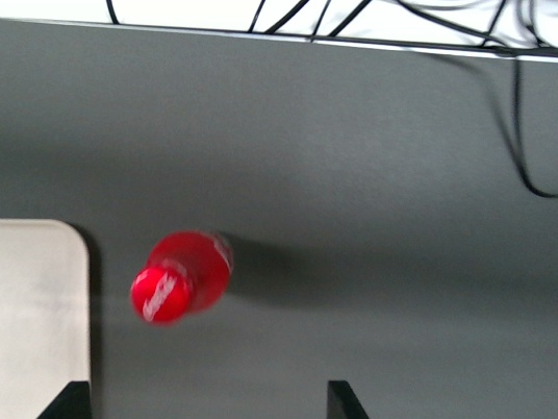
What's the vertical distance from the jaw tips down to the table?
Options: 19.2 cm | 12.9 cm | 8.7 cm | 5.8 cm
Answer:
19.2 cm
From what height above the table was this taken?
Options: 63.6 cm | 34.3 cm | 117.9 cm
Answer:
34.3 cm
